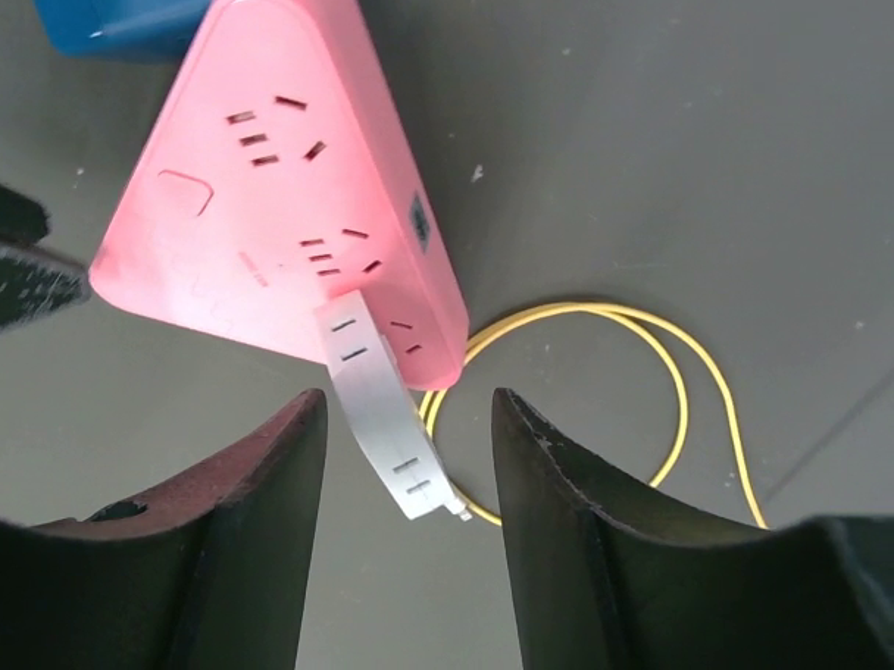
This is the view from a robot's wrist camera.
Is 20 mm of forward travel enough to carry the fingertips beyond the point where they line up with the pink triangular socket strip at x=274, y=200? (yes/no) No
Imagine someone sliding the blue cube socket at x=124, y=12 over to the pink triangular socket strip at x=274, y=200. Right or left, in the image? Right
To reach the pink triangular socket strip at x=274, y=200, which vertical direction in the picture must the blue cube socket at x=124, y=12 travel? Down
